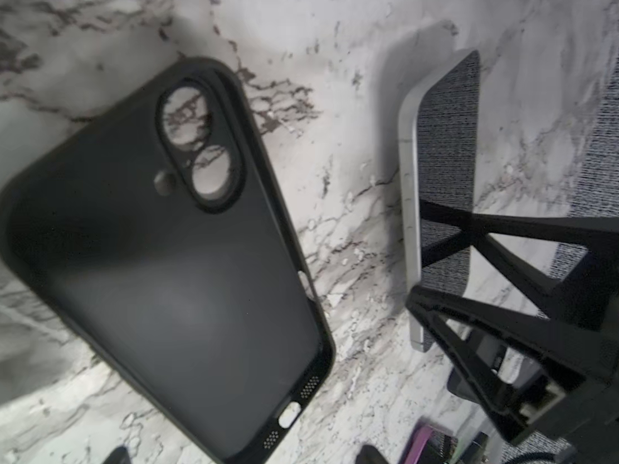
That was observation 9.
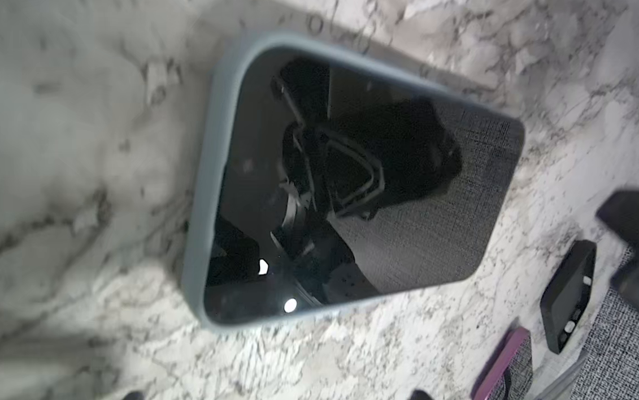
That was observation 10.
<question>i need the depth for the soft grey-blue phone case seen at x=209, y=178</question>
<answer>8.7 cm</answer>
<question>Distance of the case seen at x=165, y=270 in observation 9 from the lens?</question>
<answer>11.3 cm</answer>
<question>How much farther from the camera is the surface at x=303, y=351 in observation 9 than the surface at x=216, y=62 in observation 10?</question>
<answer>9.5 cm</answer>
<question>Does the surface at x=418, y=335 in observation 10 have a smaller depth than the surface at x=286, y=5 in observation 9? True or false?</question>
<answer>false</answer>
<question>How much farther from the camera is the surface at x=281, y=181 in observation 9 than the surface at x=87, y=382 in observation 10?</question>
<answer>5.5 cm</answer>
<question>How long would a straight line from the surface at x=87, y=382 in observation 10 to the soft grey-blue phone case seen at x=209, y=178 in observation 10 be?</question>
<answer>5.8 cm</answer>
